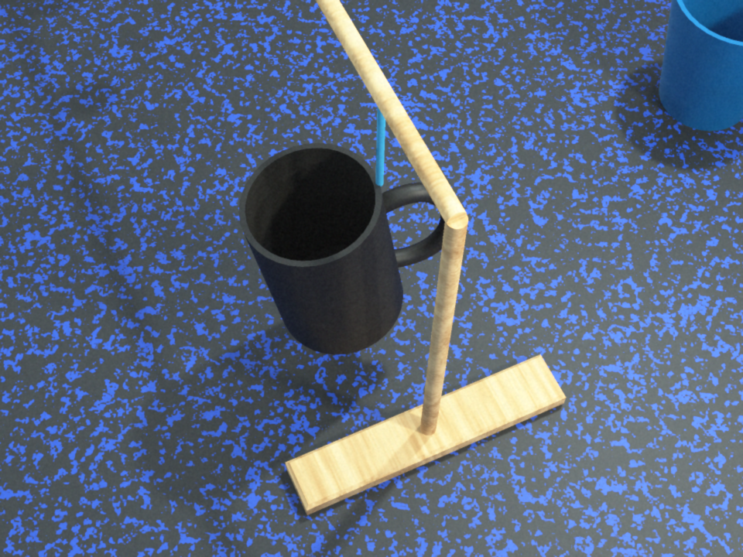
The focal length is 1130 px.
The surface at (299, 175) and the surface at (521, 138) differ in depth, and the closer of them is the surface at (299, 175).
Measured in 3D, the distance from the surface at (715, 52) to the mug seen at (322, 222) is 26.3 cm.
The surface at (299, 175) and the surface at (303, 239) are 5.8 cm apart.
